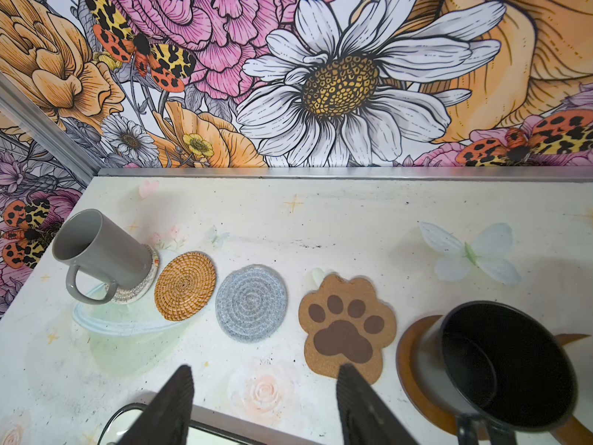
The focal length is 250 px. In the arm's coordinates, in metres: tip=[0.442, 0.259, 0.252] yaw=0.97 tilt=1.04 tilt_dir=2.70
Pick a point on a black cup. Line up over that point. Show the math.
Black cup: pixel (505, 358)
Where the gripper would land: (315, 391)
Gap right in the picture ≈ 0.185 m
Gap up in the picture ≈ 0.022 m
Picture right, in the arm's axes = (cos(yaw), sin(yaw)) = (cos(0.97), sin(0.97)) = (0.565, 0.825)
Picture up, in the arm's axes = (-sin(yaw), cos(yaw)) = (-0.825, 0.565)
Move = gap right × picture right + gap up × picture up = 0.185 × (0.565, 0.825) + 0.022 × (-0.825, 0.565) = (0.086, 0.165) m
Goal = tip + move = (0.442, 0.259) + (0.086, 0.165) = (0.528, 0.424) m
Distance to move = √(0.086² + 0.165²) = 0.186 m
Lined up to begin with (within 0.02 m)? 0.186 ≥ 0.02, so no
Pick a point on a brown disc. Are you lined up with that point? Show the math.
Brown disc: pixel (413, 366)
Where the gripper would land: (315, 391)
Gap right in the picture ≈ 0.107 m
Gap up in the picture ≈ 0.020 m
Picture right, in the arm's axes = (cos(yaw), sin(yaw)) = (cos(0.97), sin(0.97)) = (0.565, 0.825)
Picture up, in the arm's axes = (-sin(yaw), cos(yaw)) = (-0.825, 0.565)
Move = gap right × picture right + gap up × picture up = 0.107 × (0.565, 0.825) + 0.020 × (-0.825, 0.565) = (0.044, 0.100) m
Goal = tip + move = (0.442, 0.259) + (0.044, 0.100) = (0.486, 0.359) m
Distance to move = √(0.044² + 0.100²) = 0.109 m
Lined up (within 0.02 m)? 0.109 ≥ 0.02, so no
